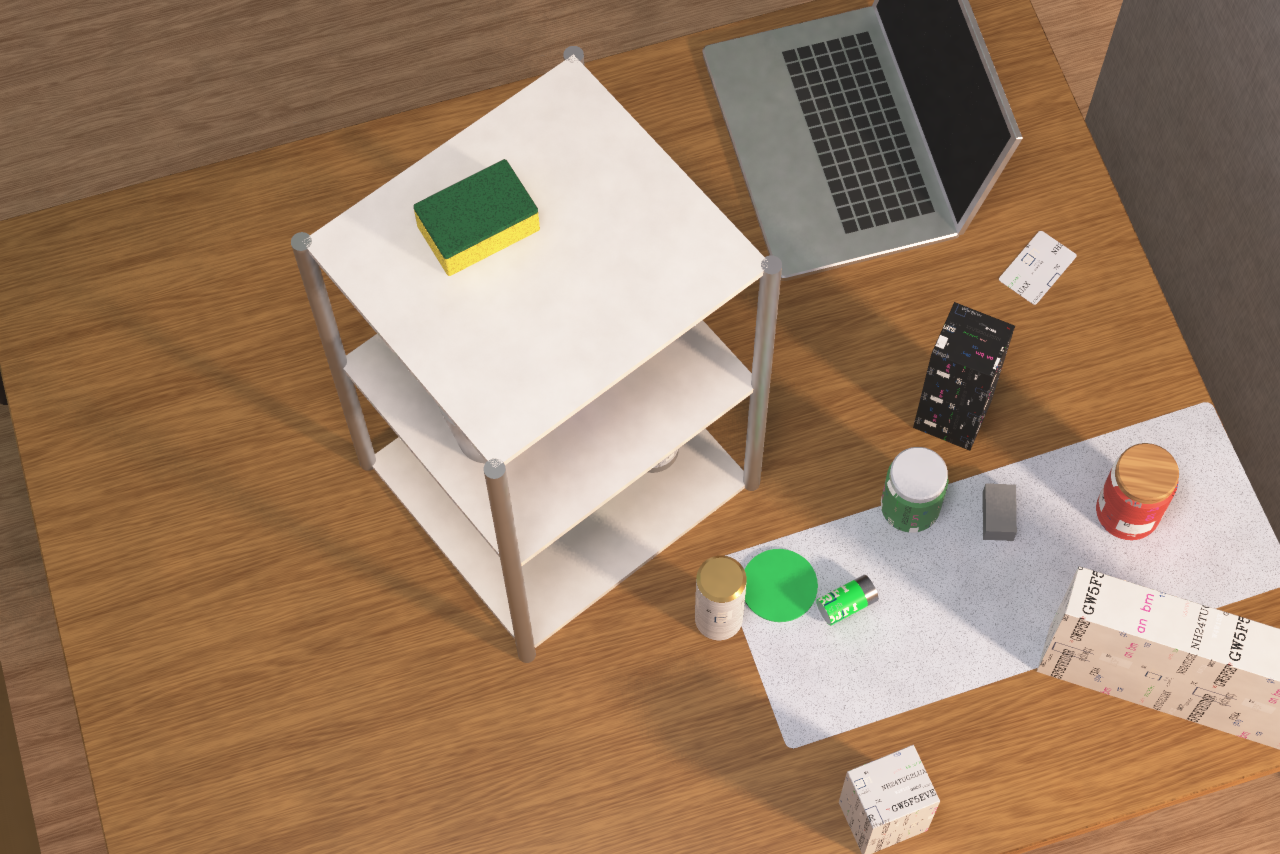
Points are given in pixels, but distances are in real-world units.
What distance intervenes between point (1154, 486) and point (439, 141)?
953 mm

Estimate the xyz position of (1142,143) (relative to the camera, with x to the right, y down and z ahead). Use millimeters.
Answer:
(702, -396, 3220)

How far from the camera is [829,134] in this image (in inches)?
109.64

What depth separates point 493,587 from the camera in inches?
100.78

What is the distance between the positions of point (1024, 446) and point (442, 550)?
673 mm

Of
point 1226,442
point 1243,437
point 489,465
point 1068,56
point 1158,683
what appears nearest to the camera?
point 489,465

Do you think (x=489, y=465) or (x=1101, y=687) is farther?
(x=1101, y=687)

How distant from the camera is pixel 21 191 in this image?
142.33 inches

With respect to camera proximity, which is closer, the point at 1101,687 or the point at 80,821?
the point at 1101,687

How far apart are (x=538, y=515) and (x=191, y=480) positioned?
51.5 cm

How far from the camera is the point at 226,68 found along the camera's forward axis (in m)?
3.703

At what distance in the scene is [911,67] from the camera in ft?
9.117

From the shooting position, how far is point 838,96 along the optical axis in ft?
9.207

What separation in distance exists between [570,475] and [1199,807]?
1.309 m

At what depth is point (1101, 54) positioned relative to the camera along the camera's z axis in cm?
369.8

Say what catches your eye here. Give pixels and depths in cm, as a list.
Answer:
- sponge (477, 217): 210.7 cm
- coaster (780, 585): 256.3 cm

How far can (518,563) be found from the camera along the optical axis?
2.258 meters

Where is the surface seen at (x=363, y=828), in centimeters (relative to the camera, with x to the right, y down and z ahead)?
(-29.5, 42.9, 246.1)
